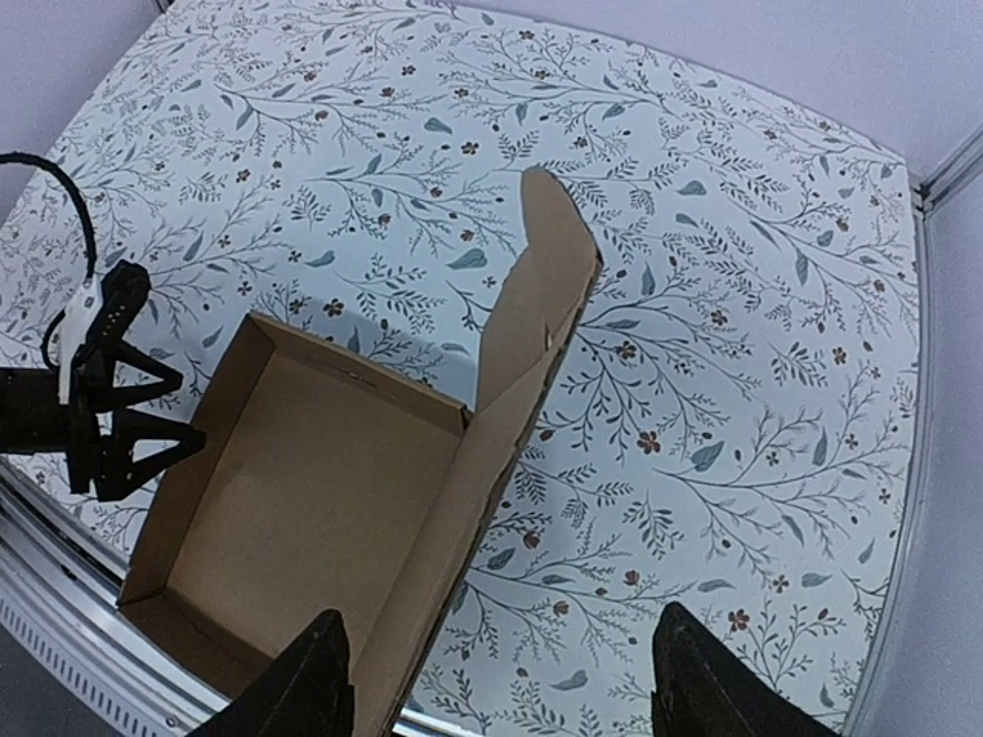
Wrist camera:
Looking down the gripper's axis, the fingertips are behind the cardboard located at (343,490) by 24.4 centimetres.
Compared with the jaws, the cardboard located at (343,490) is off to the left.
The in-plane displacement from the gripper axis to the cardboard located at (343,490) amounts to 11.5 centimetres to the left and 15.8 centimetres down.
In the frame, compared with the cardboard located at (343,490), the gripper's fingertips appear lower.
